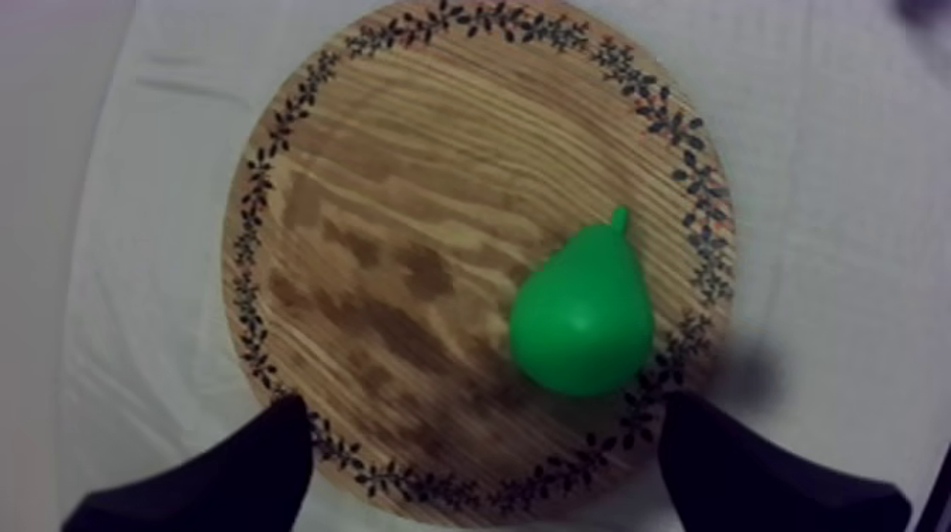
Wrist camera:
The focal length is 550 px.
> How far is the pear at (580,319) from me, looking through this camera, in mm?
I'd say 231 millimeters.
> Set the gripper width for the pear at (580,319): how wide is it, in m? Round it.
I'd put it at 0.07 meters.
